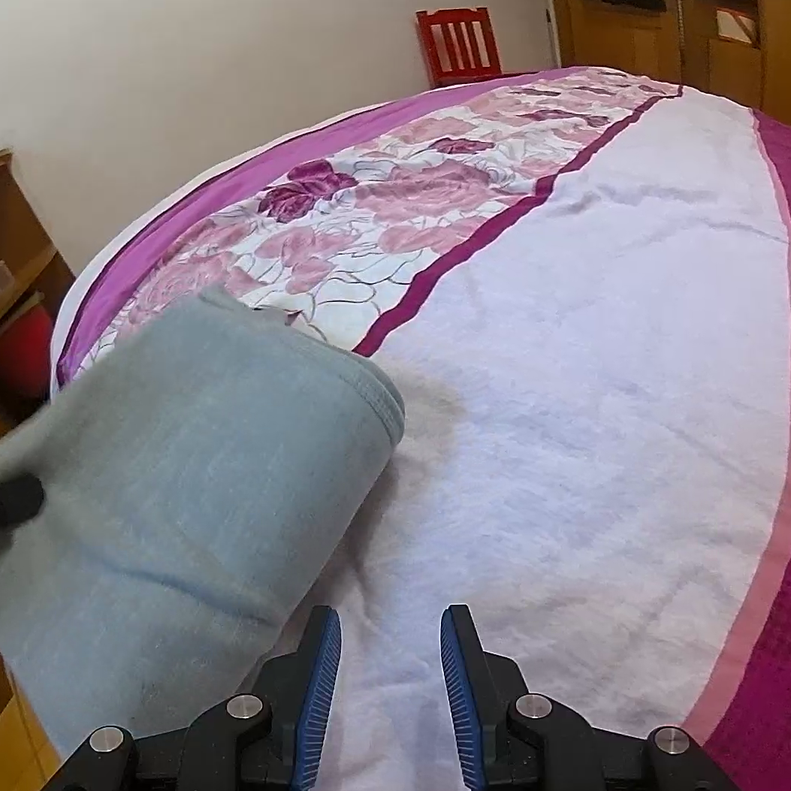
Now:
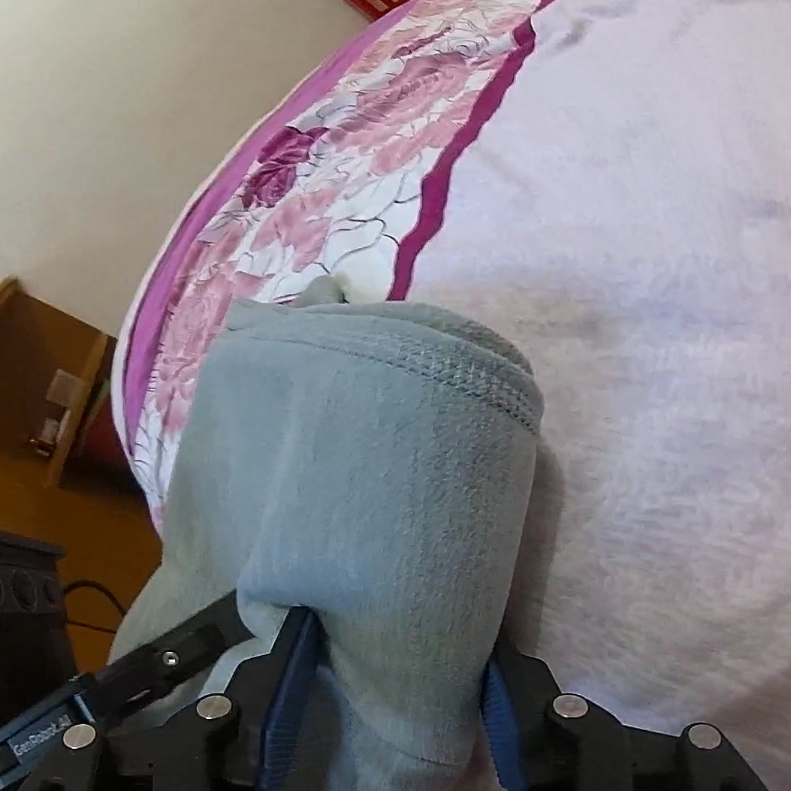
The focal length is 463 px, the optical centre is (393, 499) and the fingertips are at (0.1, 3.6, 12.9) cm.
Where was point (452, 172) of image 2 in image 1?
[439, 279]
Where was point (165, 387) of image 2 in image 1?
[132, 329]
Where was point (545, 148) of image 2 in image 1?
[509, 292]
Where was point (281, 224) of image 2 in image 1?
[288, 246]
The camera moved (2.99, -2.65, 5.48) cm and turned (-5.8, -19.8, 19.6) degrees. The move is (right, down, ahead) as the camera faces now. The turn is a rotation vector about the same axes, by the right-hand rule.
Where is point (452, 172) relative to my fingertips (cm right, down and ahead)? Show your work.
Same point in image 1: (439, 279)
Lens distortion: too large to triangulate
Estimated depth ≈ 15.6 cm
Right of the camera ≈ 2.4 cm
Down from the camera ≈ -13.6 cm
From the fingertips = (right, down, depth) − fingertips = (2.4, -13.6, 15.6) − (0.1, 3.6, 12.9) = (2.3, -17.2, 2.7) cm
Would the fingertips close on that exact spot? no
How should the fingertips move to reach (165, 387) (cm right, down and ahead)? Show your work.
Same point in image 1: (132, 329)
Lens distortion: too large to triangulate
Estimated depth ≈ 29.8 cm
Right of the camera ≈ -16.5 cm
Down from the camera ≈ -8.1 cm
From the fingertips = (right, down, depth) − fingertips = (-16.5, -8.1, 29.8) − (0.1, 3.6, 12.9) = (-16.6, -11.7, 16.9) cm
Would the fingertips close on that exact spot? no
